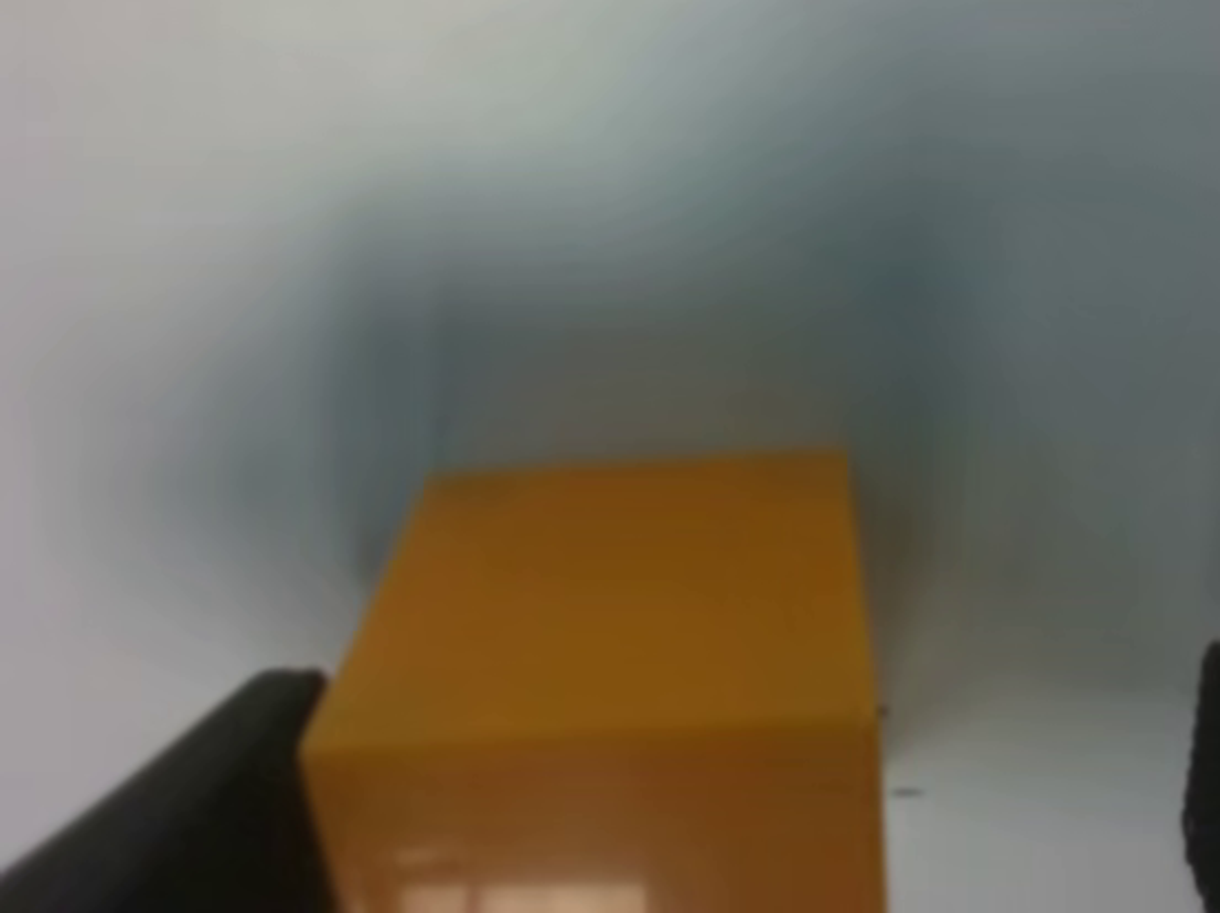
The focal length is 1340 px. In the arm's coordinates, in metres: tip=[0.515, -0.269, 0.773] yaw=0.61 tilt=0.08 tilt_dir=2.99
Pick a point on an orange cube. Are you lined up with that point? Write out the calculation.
Orange cube: at (605, 669)
Where the gripper would land: (738, 720)
Offset right in the image: about -0.010 m
Offset up in the image: about 0.015 m
Image right, in the arm's axes = (cos(yaw), sin(yaw)) = (cos(0.61), sin(0.61)) = (0.820, 0.573)
Image up, in the arm's axes = (-sin(yaw), cos(yaw)) = (-0.573, 0.820)
Move = offset right * image right + offset up * image up = -0.010 * (0.820, 0.573) + 0.015 * (-0.573, 0.820) = (-0.017, 0.007) m
New position = tip + move = (0.515, -0.269) + (-0.017, 0.007) = (0.498, -0.262) m
Length of the move = sqrt((-0.017)^2 + 0.007^2) = 0.018 m
Lined up (within 0.02 m)? 0.018 < 0.02, so yes
